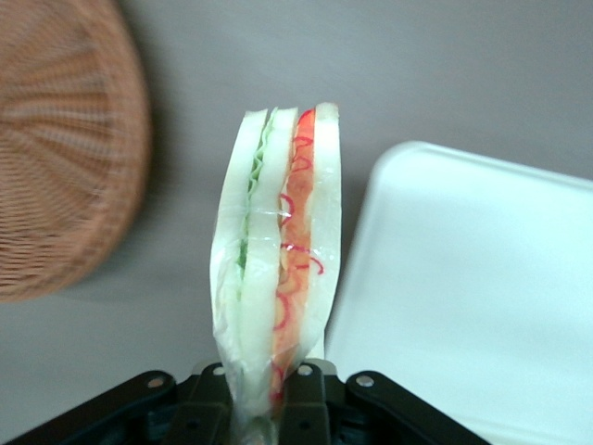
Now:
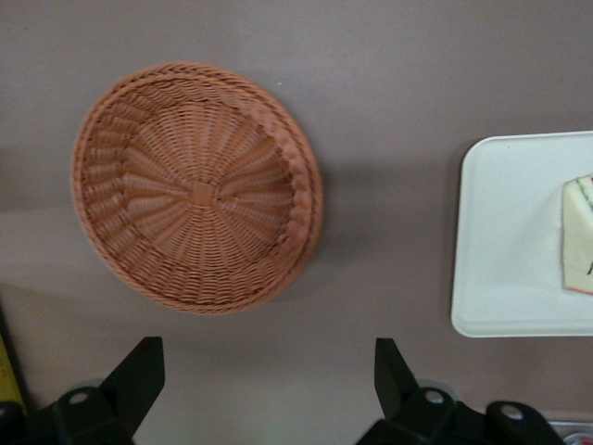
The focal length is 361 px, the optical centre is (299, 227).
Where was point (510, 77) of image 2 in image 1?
[470, 68]
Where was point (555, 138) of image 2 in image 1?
[507, 175]
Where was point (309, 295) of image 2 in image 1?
[130, 302]
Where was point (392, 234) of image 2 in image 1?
hidden
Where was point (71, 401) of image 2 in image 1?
on the gripper
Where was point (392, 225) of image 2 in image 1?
hidden
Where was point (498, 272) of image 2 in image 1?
[391, 336]
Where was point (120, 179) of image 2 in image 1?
out of view
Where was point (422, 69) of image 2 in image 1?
[352, 17]
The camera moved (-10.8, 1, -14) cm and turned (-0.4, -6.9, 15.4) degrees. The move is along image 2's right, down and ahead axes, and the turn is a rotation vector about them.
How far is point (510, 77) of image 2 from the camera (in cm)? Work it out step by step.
Same point in image 1: (470, 68)
Lens distortion: small
With the camera's turn undone = (470, 68) rotated by (0.4, 6.9, -15.4) degrees = (473, 7)
Disparity in y = 7 - 77 = -70 px
Pixels from centre = 7 - 227 = -220 px
Depth = (focal length * move down - pixels from centre * move ahead) / disparity = (361 * 1 - (-220) * (-14)) / (-70) = (361 - 3080) / (-70) = -2719 / (-70) = 38.8 cm
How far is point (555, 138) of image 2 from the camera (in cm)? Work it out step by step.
Same point in image 1: (507, 175)
Lens distortion: small
With the camera's turn undone = (507, 175) rotated by (0.4, 6.9, -15.4) degrees = (545, 104)
Disparity in y = 104 - 138 = -34 px
Pixels from centre = 104 - 227 = -123 px
Depth = (focal length * move down - pixels from centre * move ahead) / disparity = (361 * 1 - (-123) * (-14)) / (-34) = (361 - 1722) / (-34) = -1361 / (-34) = 40.0 cm
